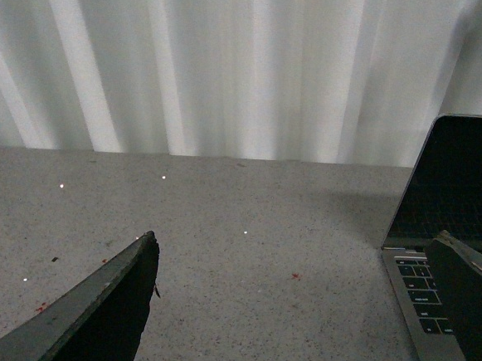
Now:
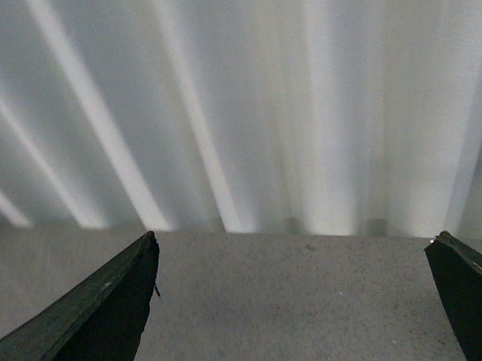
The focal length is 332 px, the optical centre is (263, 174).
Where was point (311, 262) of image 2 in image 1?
[240, 175]
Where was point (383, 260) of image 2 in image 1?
[294, 175]
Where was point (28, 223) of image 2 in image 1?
out of view
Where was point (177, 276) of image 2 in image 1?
[126, 182]
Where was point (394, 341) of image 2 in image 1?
[298, 215]
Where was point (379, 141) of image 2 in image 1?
[297, 80]
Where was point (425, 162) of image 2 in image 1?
[327, 99]
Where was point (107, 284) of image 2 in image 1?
on the gripper
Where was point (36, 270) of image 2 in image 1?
out of view
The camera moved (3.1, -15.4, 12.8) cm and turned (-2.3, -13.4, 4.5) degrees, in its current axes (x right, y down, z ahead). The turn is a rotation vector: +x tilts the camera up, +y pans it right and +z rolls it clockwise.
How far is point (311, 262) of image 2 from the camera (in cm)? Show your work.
Same point in image 1: (240, 175)
Lens distortion: small
Corrected for the turn = (240, 175) rotated by (2.3, 13.4, -4.5) degrees = (318, 160)
Disparity in y = 160 - 262 = -102 px
Pixels from centre = 160 - 174 = -14 px
Depth = (focal length * move down - pixels from centre * move ahead) / disparity = (332 * (-15.4) - (-14) * 12.8) / (-102) = (-5112.8 - (-179.2)) / (-102) = -4933.6 / (-102) = 48.4 cm
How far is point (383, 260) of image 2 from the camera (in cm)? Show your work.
Same point in image 1: (294, 175)
Lens distortion: small
Corrected for the turn = (294, 175) rotated by (2.3, 13.4, -4.5) degrees = (375, 156)
Disparity in y = 156 - 260 = -104 px
Pixels from centre = 156 - 174 = -18 px
Depth = (focal length * move down - pixels from centre * move ahead) / disparity = (332 * (-15.4) - (-18) * 12.8) / (-104) = (-5112.8 - (-230.4)) / (-104) = -4882.4 / (-104) = 46.9 cm
